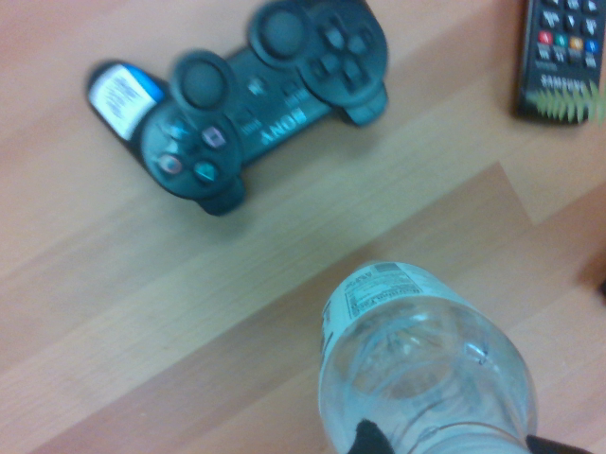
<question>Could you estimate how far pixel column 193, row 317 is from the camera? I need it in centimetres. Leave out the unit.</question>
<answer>31.2</answer>
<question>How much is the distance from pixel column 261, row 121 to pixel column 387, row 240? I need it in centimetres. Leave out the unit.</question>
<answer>10.3</answer>
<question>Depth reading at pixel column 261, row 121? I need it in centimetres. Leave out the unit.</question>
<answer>27.1</answer>
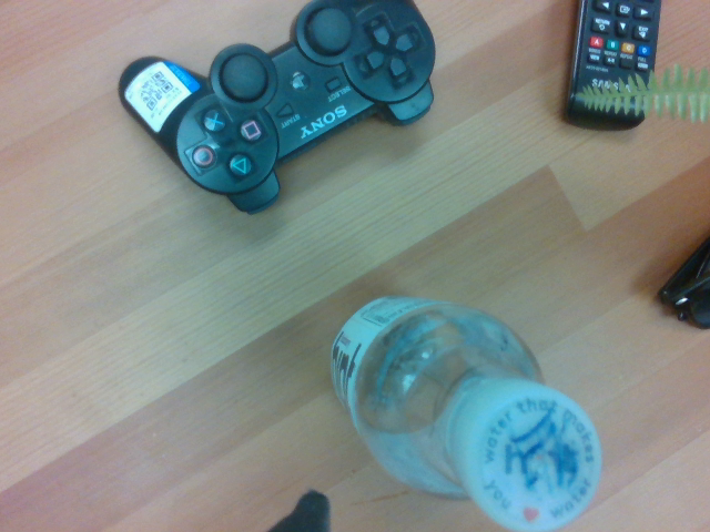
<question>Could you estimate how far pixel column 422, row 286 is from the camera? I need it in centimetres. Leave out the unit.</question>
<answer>35.0</answer>
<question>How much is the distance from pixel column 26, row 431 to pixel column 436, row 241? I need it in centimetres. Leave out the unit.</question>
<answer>21.9</answer>
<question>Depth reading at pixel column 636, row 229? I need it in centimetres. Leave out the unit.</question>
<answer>37.1</answer>
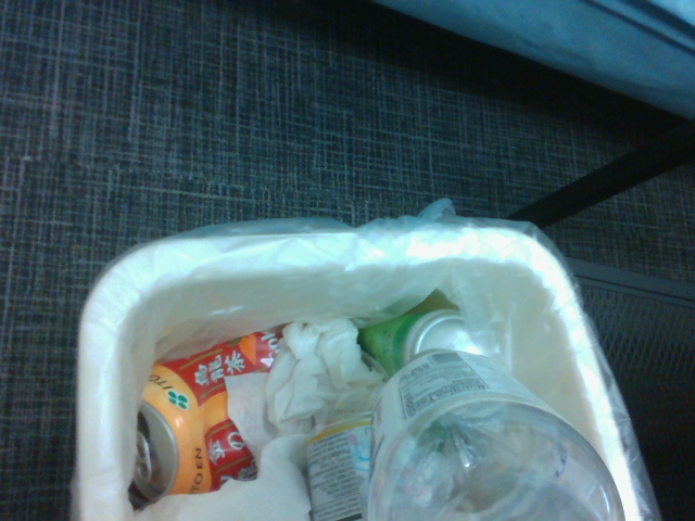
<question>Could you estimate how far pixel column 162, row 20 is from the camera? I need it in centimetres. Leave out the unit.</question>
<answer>49.4</answer>
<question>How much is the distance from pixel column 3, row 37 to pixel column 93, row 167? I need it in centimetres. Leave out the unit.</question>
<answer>10.5</answer>
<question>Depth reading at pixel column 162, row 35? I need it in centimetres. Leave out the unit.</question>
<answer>49.0</answer>
